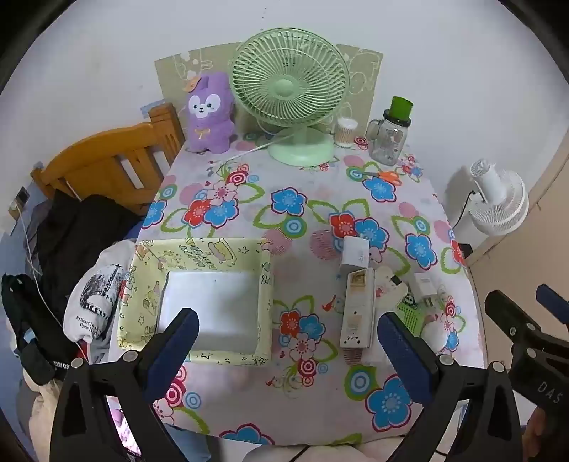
[request] hey which is further back, point x=328, y=165 or point x=400, y=408
[reply] When point x=328, y=165 and point x=400, y=408 are compared by camera distance, the farther is point x=328, y=165.
[request] Depth difference? point x=167, y=318 vs. point x=276, y=433.
[reply] The depth of point x=167, y=318 exceeds that of point x=276, y=433 by 78 mm.
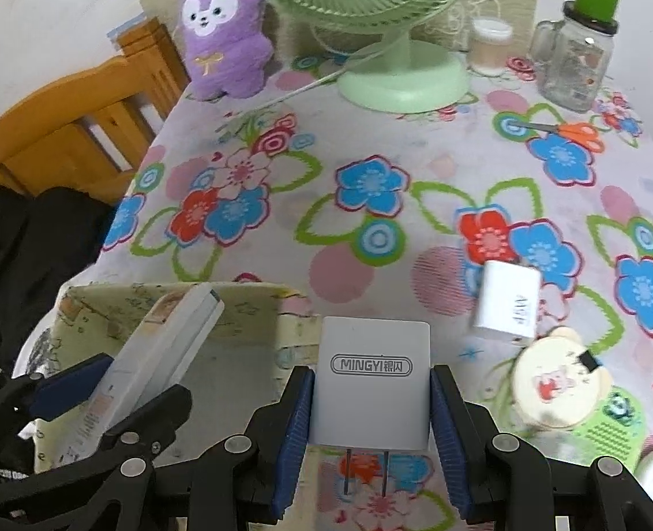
[request] hey which is further back, point x=225, y=329 or point x=432, y=414
[reply] When point x=225, y=329 and point x=432, y=414 are compared by camera distance, the farther is point x=225, y=329.
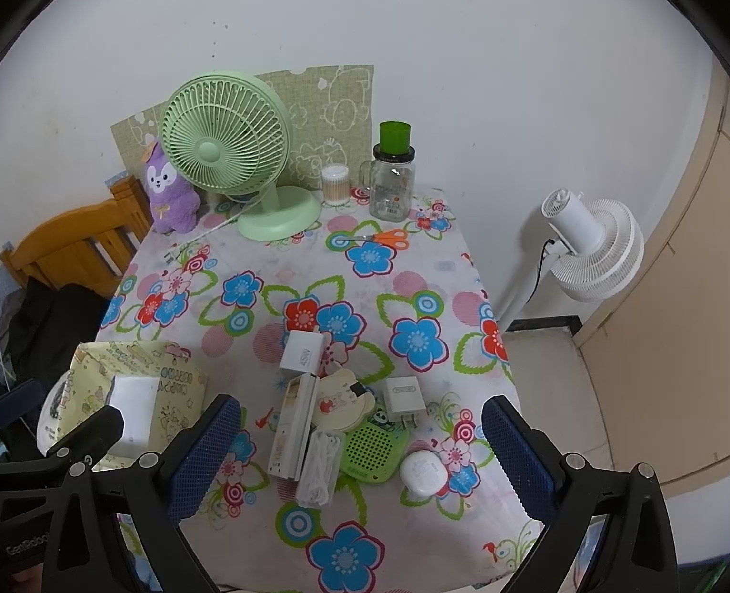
[request] hey which is further back, point x=134, y=261 or point x=270, y=381
[reply] When point x=134, y=261 and point x=270, y=381 are compared by camera distance, the farther is point x=134, y=261.
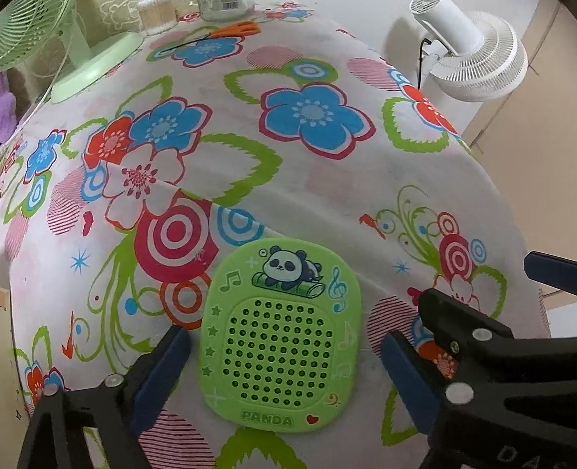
[request] hey which is further back, point x=319, y=330 or point x=415, y=353
[reply] When point x=319, y=330 and point x=415, y=353 are compared by camera distance, the farther is point x=319, y=330.
